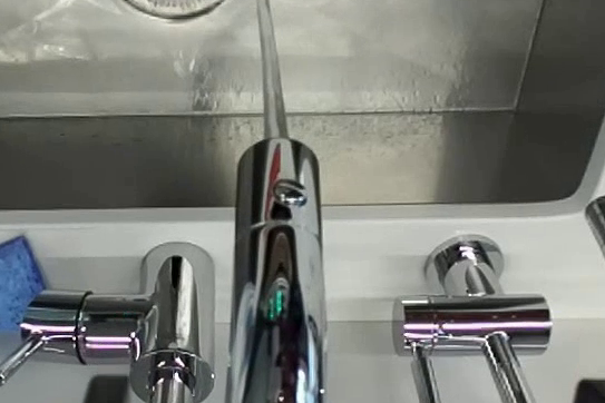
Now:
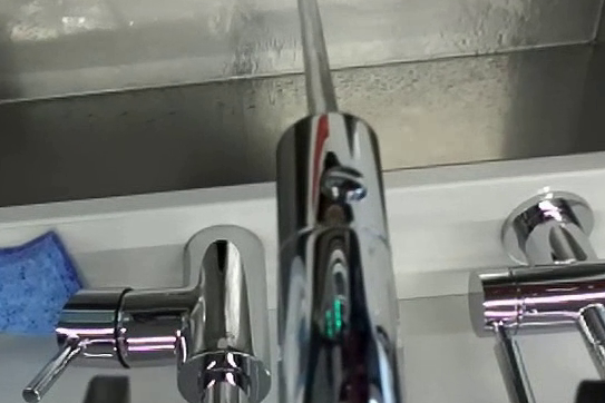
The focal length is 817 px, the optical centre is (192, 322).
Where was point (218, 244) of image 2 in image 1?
[174, 259]
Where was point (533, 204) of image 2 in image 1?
[452, 244]
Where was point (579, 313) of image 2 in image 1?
[485, 339]
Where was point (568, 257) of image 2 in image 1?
[480, 292]
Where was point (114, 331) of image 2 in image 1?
[74, 329]
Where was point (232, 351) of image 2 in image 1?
[180, 351]
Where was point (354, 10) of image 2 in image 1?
[307, 63]
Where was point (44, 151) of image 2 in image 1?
[16, 164]
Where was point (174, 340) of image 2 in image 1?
[129, 340]
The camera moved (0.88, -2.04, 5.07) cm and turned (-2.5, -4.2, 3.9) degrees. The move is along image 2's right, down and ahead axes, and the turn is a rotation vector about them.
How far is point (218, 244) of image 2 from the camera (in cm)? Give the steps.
Same point in image 1: (174, 259)
Lens distortion: small
With the camera's turn undone = (174, 259) rotated by (2.5, 4.2, -3.9) degrees = (228, 222)
Disparity in y = 222 − 244 = -22 px
Pixels from centre = 222 − 322 = -100 px
Depth = (focal length × move down − pixels from centre × move ahead) ÷ disparity = (817 × (-2.04) − (-100) × 5.07) ÷ (-22) = (-1666.68 − (-507)) ÷ (-22) = -1159.68 ÷ (-22) = 52.7 cm
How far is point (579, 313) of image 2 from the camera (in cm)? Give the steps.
Same point in image 1: (485, 339)
Lens distortion: small
With the camera's turn undone = (485, 339) rotated by (2.5, 4.2, -3.9) degrees = (554, 281)
Disparity in y = 281 − 313 = -32 px
Pixels from centre = 281 − 322 = -41 px
Depth = (focal length × move down − pixels from centre × move ahead) ÷ disparity = (817 × (-2.04) − (-41) × 5.07) ÷ (-32) = (-1666.68 − (-207.87)) ÷ (-32) = -1458.81 ÷ (-32) = 45.6 cm
